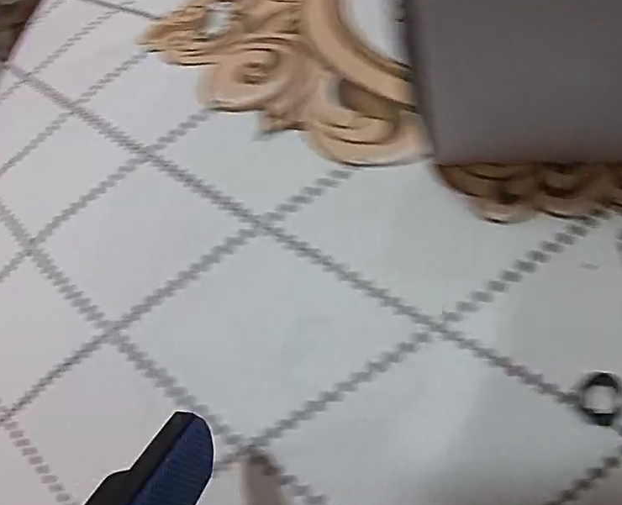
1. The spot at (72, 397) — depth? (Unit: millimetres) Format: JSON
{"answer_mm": 159}
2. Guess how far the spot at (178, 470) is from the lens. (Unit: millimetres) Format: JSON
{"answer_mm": 98}
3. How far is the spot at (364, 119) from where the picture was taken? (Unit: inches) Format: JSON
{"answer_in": 6.5}
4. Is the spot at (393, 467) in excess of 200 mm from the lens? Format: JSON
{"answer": false}
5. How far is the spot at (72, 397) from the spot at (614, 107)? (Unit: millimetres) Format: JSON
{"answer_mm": 187}
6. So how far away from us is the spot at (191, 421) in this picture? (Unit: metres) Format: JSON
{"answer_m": 0.109}
